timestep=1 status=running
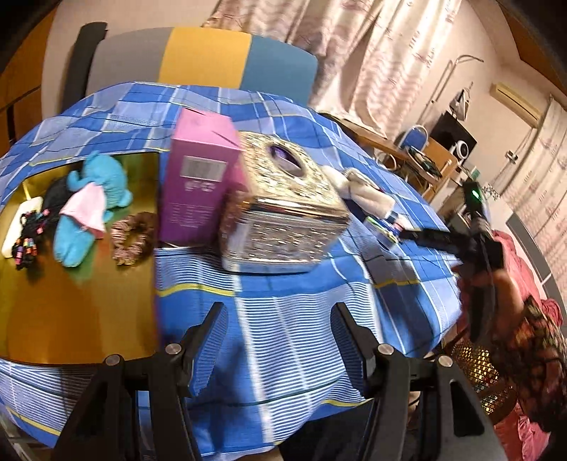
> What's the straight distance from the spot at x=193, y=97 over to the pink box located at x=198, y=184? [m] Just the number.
0.661
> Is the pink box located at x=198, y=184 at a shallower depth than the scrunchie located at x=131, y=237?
yes
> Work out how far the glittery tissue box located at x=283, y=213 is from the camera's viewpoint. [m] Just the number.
0.181
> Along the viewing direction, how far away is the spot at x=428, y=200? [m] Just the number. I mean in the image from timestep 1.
1.878
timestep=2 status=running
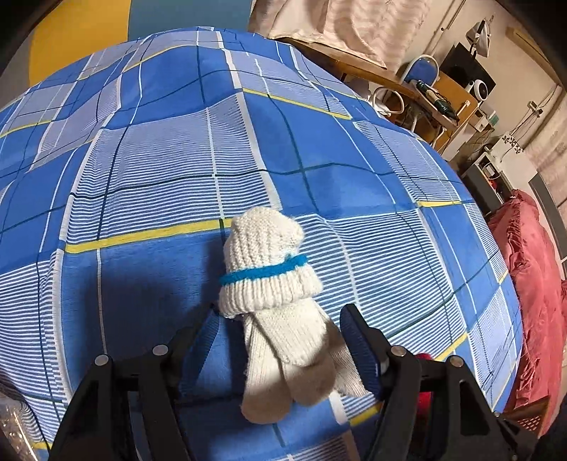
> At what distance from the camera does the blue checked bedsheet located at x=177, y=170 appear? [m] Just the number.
0.159
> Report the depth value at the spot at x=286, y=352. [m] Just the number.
0.094
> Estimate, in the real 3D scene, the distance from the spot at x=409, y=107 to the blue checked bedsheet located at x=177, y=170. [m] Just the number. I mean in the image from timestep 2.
1.591
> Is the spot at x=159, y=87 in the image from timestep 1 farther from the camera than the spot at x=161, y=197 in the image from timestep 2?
yes
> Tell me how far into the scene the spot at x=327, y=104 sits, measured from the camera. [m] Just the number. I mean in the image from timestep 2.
0.257
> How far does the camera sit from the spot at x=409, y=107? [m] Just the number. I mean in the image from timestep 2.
1.050
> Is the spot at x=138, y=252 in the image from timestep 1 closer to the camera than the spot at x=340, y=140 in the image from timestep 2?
yes
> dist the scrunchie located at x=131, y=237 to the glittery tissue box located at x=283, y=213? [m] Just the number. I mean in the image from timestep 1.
0.172
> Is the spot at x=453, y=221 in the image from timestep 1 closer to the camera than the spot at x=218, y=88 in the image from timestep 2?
no
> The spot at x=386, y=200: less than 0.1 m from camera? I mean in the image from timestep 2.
no
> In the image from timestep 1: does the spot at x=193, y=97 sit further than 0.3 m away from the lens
yes
